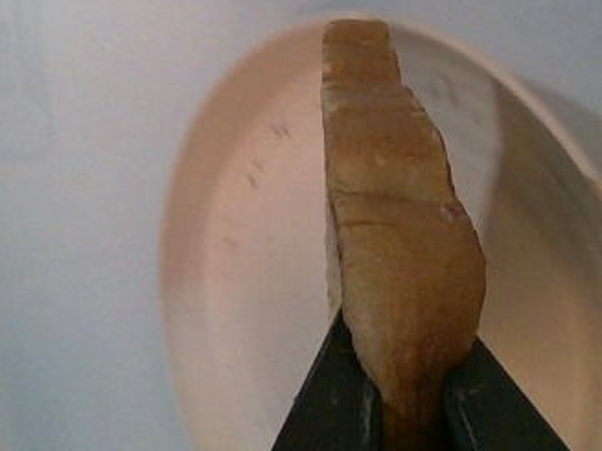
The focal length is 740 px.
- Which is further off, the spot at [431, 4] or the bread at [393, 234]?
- the spot at [431, 4]
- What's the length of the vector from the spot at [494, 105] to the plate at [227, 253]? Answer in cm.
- approx. 14.6 cm
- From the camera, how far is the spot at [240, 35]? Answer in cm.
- approx. 32.5 cm
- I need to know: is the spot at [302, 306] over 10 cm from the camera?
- yes
